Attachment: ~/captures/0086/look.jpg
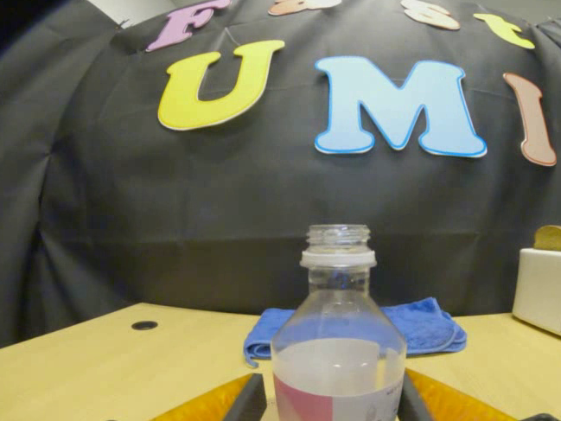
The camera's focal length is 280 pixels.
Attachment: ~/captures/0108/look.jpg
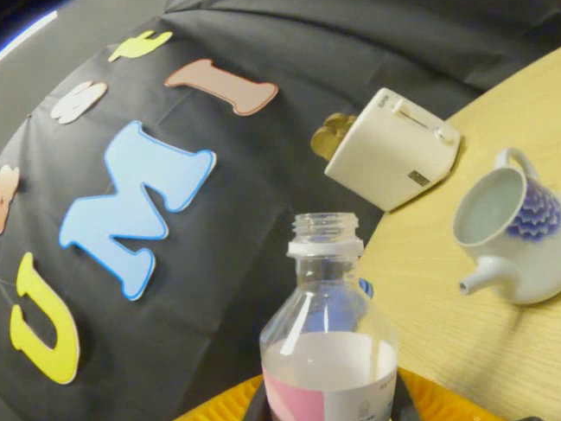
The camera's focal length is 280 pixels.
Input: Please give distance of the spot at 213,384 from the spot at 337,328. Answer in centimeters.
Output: ~54.3 cm
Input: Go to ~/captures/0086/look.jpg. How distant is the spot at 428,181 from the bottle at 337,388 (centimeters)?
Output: ~52.1 cm
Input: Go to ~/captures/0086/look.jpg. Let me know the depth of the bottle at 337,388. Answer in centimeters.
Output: ~8.3 cm
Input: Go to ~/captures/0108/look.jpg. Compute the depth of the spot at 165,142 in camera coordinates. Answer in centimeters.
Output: ~60.8 cm
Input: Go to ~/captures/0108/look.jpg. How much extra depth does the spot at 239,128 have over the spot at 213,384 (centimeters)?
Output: ~16.8 cm
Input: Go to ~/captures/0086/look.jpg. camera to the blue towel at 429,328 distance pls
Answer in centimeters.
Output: ~35.7 cm
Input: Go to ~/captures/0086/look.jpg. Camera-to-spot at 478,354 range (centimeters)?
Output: ~28.0 cm
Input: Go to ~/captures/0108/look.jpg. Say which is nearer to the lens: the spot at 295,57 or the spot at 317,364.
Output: the spot at 317,364
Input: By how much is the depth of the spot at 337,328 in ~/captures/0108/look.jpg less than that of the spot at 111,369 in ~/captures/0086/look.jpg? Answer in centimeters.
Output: 20.1 cm
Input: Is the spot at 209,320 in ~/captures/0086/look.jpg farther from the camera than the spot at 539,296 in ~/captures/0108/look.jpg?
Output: yep
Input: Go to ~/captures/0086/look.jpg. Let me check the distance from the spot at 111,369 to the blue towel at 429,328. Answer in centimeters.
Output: ~51.4 cm
